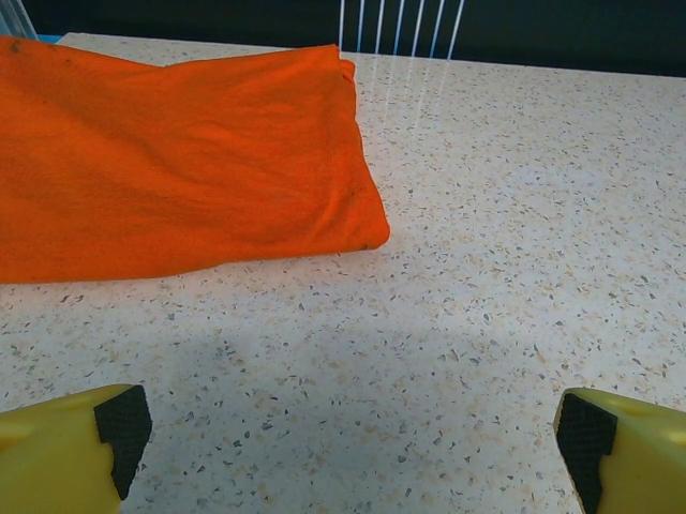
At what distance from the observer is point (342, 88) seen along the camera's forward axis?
0.295 metres

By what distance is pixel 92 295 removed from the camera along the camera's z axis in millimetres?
197

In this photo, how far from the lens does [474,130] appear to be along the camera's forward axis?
318 millimetres

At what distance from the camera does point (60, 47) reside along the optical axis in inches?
11.66

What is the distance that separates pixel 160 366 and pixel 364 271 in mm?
105

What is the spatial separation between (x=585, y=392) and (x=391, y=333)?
11.3 centimetres

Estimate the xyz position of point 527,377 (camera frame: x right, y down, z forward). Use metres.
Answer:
(0.081, 0.053, 0.182)

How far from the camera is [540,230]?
0.807 feet

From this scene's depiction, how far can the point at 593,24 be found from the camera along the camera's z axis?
0.397 meters

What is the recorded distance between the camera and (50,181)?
220 mm

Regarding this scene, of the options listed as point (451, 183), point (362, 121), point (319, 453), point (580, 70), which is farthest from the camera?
point (580, 70)

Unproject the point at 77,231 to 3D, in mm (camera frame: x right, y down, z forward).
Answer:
(-129, -12, 200)

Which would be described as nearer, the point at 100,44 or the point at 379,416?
the point at 379,416

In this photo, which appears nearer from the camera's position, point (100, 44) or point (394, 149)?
point (394, 149)

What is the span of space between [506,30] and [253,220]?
343mm

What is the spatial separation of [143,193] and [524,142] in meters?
0.263

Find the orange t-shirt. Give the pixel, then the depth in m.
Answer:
(172, 161), 0.238 m

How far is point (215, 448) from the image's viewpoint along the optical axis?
0.155 m
